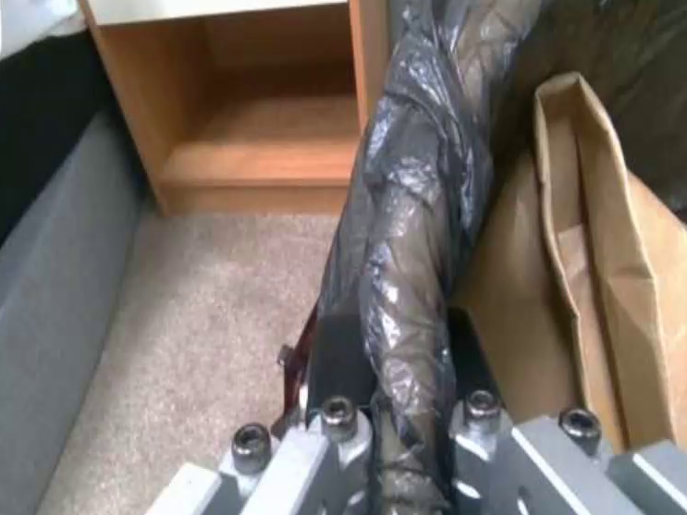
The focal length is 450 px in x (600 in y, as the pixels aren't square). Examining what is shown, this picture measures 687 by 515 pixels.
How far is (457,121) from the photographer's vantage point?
128 millimetres

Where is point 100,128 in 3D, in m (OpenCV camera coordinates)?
(-0.353, -0.140, 0.659)

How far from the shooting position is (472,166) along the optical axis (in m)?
0.128

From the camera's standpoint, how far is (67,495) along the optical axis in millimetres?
556

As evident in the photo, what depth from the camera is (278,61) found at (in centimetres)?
94.4

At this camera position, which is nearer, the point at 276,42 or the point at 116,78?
the point at 116,78

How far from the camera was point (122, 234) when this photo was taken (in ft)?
2.312

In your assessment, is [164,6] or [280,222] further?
[280,222]

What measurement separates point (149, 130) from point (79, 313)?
0.271 metres

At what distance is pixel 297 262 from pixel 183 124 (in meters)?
0.326

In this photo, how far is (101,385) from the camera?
639mm

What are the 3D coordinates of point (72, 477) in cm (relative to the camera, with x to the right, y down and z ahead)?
(-34.9, 21.3, 56.7)

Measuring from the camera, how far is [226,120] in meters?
0.865

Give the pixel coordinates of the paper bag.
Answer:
(634,275)

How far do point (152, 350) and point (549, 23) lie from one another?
646 millimetres

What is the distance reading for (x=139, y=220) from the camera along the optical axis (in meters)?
0.820

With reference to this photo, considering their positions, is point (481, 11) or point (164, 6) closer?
point (481, 11)

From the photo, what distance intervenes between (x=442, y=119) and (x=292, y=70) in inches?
33.23
